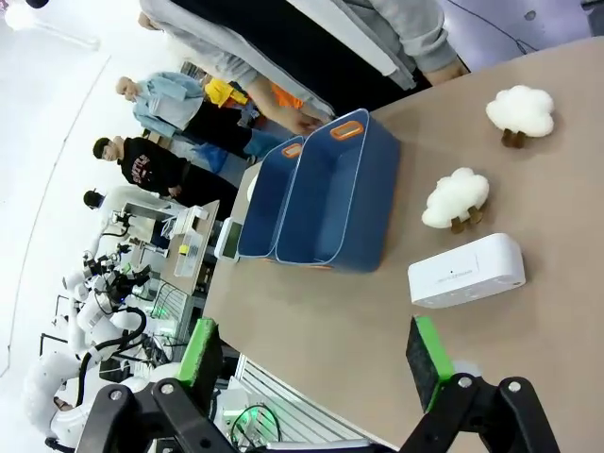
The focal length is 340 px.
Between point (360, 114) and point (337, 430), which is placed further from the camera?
point (337, 430)

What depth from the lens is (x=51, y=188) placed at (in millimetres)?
3247

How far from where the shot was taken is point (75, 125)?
3.330 m

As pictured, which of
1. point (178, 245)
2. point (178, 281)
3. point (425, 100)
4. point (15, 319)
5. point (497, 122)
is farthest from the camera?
point (15, 319)

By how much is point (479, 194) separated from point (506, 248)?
0.106 metres

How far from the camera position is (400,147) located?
0.587 meters

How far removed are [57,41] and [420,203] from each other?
4796 mm

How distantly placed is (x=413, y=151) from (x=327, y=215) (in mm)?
227

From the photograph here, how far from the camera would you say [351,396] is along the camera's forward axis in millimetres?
498

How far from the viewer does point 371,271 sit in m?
0.551

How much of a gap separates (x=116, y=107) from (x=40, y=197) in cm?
144.0

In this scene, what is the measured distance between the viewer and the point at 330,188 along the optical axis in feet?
2.353

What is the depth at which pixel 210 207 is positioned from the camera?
6.961 feet

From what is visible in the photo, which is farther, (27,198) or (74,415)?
(27,198)

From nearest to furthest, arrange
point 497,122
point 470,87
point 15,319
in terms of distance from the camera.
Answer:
point 497,122, point 470,87, point 15,319

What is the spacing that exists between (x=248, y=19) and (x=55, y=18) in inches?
175.78

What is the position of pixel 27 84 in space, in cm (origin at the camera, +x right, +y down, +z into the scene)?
(-335.6, -181.7, 291.8)

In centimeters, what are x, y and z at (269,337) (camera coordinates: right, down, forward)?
(-7.6, 23.6, 75.4)

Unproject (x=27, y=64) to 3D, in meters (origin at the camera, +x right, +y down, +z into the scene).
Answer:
(-3.411, -2.093, 2.871)

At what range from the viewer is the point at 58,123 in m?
3.218

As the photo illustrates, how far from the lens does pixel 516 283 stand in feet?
1.072

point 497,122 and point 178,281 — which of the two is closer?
point 497,122

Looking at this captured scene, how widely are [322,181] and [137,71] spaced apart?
4.139 m
